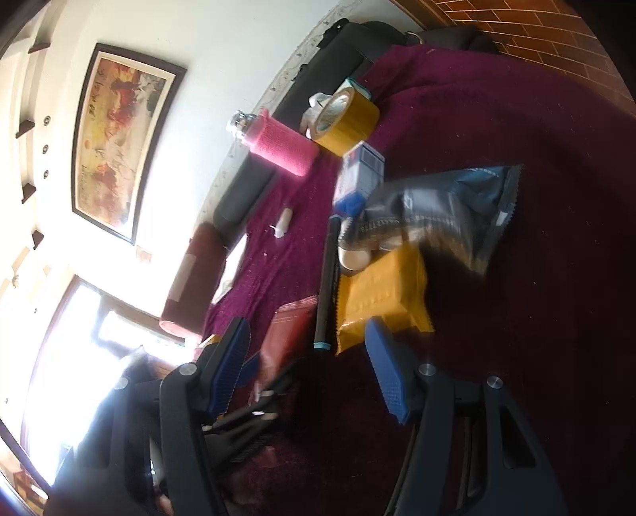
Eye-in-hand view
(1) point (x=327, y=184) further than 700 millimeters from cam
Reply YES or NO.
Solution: NO
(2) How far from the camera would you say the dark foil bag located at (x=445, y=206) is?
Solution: about 115 millimeters
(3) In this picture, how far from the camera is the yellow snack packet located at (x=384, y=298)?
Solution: about 131 millimeters
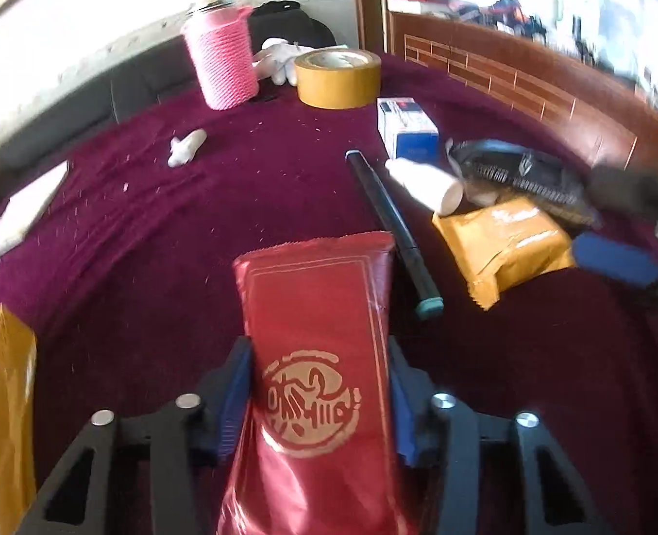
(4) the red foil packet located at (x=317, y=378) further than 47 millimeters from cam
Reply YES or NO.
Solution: YES
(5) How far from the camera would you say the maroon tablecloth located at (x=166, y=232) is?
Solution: about 204 millimeters
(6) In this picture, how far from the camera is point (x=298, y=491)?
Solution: about 74 millimeters
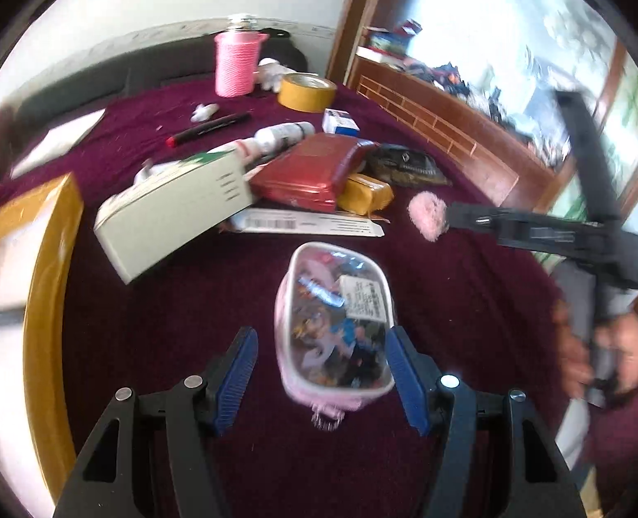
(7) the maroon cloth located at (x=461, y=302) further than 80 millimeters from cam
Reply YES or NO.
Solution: YES
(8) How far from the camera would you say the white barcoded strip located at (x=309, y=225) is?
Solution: about 201 millimeters
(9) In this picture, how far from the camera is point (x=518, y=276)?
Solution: about 248 millimeters
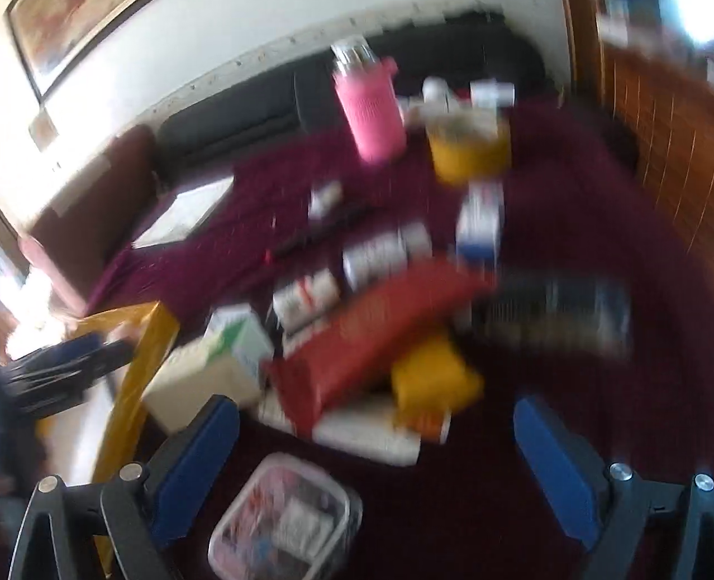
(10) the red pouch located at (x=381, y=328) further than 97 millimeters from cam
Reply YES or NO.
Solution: YES
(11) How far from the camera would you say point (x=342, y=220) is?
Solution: about 397 millimeters
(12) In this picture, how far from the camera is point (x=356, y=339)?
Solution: about 225 millimeters
